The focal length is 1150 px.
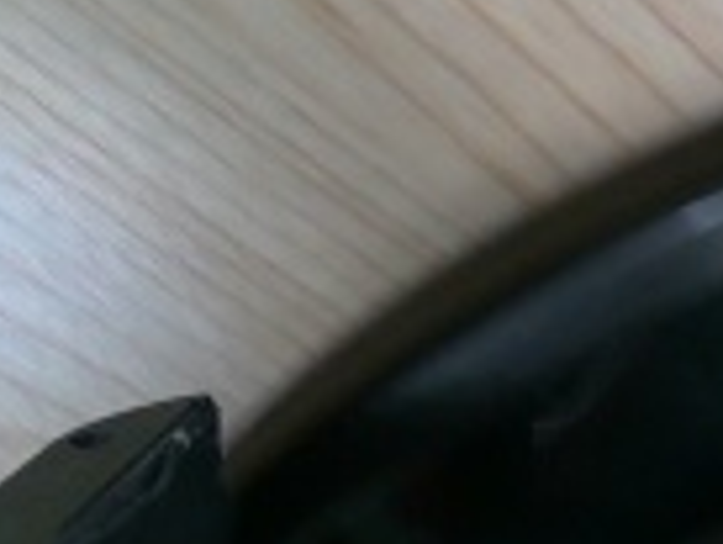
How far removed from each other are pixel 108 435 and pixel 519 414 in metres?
0.032

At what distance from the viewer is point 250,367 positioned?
11.8 cm

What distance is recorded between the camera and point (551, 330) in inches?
3.69

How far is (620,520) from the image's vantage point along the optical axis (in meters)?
0.098

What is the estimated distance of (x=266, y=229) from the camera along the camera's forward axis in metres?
0.115

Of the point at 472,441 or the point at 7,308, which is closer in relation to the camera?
the point at 472,441

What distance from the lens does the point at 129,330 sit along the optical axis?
0.395 feet

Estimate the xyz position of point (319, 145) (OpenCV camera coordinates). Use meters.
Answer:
(-0.003, -0.012, 0.112)

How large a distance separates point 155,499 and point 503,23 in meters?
0.052

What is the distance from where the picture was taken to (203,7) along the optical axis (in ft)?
0.371

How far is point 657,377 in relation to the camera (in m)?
0.094

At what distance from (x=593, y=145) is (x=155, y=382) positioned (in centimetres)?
4.9

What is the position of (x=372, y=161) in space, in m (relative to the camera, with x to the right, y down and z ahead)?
(0.002, -0.010, 0.111)

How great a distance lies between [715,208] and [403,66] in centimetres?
3.4

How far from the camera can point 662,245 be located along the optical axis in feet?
0.297

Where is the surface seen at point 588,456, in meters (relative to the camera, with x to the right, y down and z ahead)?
(0.019, 0.016, 0.097)

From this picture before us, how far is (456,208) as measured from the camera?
110mm

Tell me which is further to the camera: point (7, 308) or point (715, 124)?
point (7, 308)

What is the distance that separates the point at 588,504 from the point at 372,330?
0.028m
